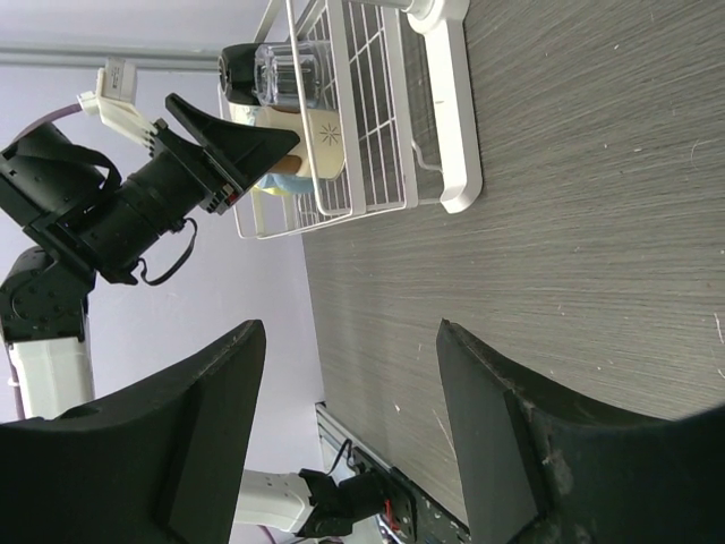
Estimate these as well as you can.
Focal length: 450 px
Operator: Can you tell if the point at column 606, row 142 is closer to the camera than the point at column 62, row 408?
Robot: Yes.
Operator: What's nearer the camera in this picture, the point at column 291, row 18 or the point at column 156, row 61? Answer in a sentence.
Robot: The point at column 291, row 18 is closer.
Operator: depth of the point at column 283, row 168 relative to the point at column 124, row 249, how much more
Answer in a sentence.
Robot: The point at column 283, row 168 is farther by 72 mm.
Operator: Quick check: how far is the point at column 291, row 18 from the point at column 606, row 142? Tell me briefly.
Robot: Around 270 mm.
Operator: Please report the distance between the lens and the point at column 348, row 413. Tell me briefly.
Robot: Somewhere near 808 mm.
